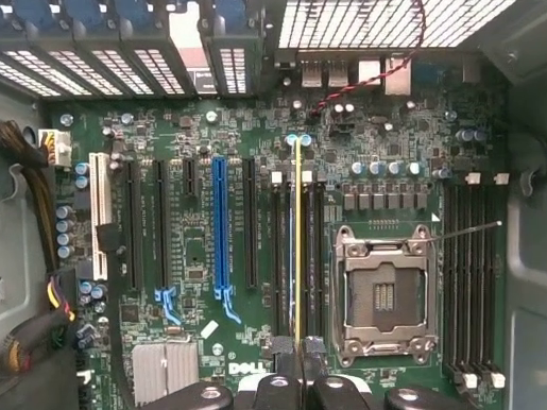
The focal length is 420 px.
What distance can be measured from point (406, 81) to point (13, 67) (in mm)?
228

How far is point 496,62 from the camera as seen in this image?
0.252 m

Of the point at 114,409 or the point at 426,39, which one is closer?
the point at 426,39

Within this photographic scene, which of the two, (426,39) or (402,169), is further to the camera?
(402,169)

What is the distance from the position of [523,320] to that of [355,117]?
18.6cm

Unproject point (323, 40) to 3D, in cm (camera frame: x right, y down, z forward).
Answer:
(3.0, -9.7, 25.1)

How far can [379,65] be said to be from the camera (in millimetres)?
274

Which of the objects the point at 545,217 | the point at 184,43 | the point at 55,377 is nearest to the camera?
the point at 184,43

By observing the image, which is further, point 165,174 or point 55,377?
point 165,174

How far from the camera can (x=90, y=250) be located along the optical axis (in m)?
0.293

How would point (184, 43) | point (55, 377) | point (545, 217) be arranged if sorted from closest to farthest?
point (184, 43), point (55, 377), point (545, 217)

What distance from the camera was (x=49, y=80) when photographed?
0.243 m

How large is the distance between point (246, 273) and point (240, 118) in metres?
0.109

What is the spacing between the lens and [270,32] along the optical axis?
0.236 metres

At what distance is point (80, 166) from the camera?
0.932 feet

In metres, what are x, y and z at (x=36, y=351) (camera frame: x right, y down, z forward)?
(-0.140, 0.087, 0.241)

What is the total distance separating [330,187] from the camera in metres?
0.301

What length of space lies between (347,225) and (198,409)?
8.82 inches

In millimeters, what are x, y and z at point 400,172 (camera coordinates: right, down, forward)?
(91, -23, 302)

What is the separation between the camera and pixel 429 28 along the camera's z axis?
0.776 feet

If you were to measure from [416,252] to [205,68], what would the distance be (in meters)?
0.189

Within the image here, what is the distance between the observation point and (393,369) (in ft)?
0.999

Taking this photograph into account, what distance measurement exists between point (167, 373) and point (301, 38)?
238mm
